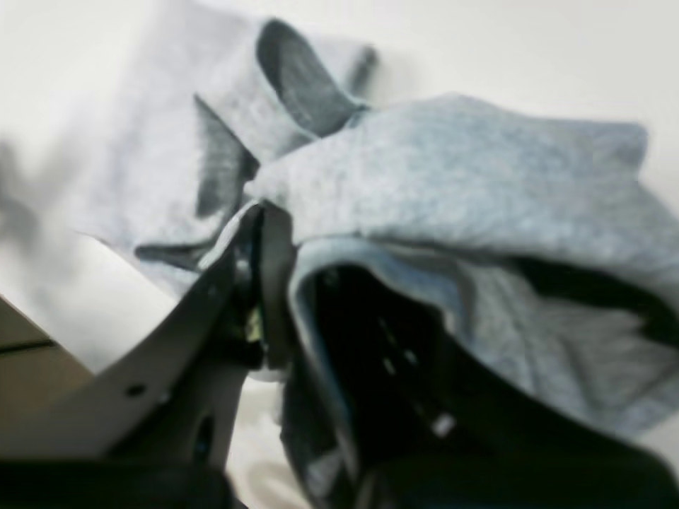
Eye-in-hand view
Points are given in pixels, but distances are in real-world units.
Point [49, 71] and point [86, 60]: distance? Use a full sentence. Point [49, 71] and point [86, 60] are 38 mm apart.
Point [486, 62] from point [168, 21], distance? Use a full sentence. In the real scene, point [486, 62] and point [168, 21] are separated by 189 mm, point to point.
From where this photo was taken, how far away is point [413, 33]? Use a full sentence. Along the camera's viewing axis, point [413, 33] is 191 mm out.
Please tell me the depth of point [486, 62] as seen from the camera. Use a full sentence. The z-distance from the camera to point [486, 62] is 183 mm.
